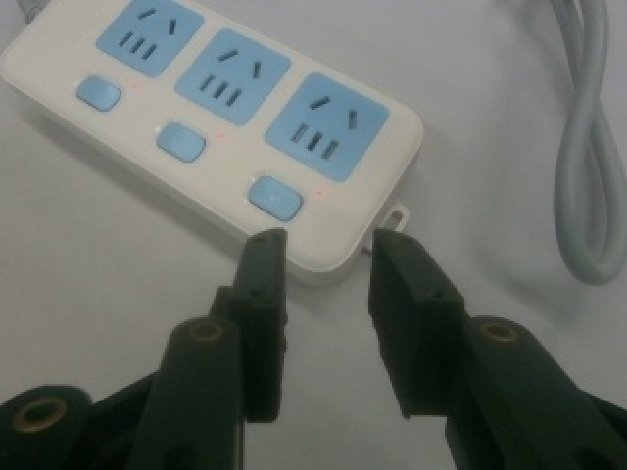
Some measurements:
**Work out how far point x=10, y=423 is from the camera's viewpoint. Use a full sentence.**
Seen from the camera, point x=10, y=423 lies at a depth of 5 centimetres.

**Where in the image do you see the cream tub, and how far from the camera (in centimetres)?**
There isn't a cream tub in this view.

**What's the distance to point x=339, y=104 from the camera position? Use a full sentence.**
The camera depth at point x=339, y=104 is 16 centimetres.

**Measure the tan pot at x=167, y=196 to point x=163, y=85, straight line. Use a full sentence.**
There isn't a tan pot in this view.

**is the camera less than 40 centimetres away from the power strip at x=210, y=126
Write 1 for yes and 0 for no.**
1

